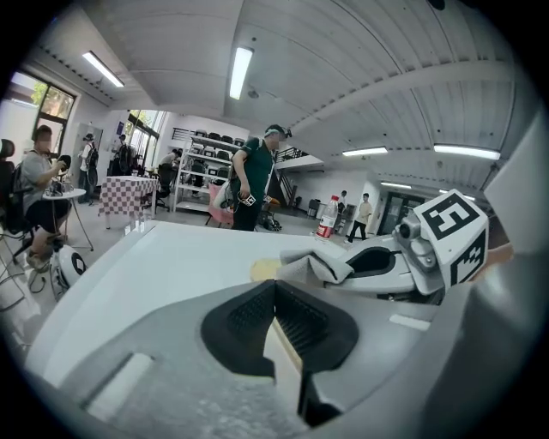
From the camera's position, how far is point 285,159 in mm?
5791

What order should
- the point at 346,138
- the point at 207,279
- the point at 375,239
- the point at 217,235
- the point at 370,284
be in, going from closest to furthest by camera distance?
the point at 370,284 < the point at 375,239 < the point at 207,279 < the point at 217,235 < the point at 346,138

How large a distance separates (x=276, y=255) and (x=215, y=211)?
2.255 m

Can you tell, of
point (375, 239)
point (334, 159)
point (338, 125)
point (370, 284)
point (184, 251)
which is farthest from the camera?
point (334, 159)

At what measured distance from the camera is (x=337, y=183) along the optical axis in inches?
195.62

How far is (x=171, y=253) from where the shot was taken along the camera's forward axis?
25.3 cm

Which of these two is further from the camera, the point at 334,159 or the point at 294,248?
the point at 334,159

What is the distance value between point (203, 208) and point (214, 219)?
1.744 feet

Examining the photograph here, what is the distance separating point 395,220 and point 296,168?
5181mm

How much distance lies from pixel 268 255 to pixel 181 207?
11.028 ft

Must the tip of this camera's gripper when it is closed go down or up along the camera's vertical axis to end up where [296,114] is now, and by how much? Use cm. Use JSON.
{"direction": "up", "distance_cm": 253.8}

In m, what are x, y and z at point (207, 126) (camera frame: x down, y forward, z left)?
(-3.698, 4.320, 2.721)

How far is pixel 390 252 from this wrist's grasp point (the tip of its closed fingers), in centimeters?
13.8

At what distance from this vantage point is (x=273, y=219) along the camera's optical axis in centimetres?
353.0

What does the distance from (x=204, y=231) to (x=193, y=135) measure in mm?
3463

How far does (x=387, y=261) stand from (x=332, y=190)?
560.0cm

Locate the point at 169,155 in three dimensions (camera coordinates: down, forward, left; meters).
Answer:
(-1.940, 3.219, 3.300)

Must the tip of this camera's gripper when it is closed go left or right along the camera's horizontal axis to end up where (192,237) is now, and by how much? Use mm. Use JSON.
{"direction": "left", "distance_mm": 254}

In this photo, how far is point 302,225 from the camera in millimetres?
4811

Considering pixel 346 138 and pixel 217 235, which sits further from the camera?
pixel 346 138

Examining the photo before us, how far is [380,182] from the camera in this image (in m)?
4.493

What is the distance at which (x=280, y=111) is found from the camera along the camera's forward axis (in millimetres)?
2663

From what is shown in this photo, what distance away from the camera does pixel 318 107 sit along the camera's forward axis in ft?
7.181

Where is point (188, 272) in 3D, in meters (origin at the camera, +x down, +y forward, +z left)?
(0.112, 0.222, 0.172)

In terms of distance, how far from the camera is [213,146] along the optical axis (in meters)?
3.083

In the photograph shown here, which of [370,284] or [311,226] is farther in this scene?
[311,226]

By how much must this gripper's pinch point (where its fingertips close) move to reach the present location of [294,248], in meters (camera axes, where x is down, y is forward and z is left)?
(0.065, 0.367, -0.070)
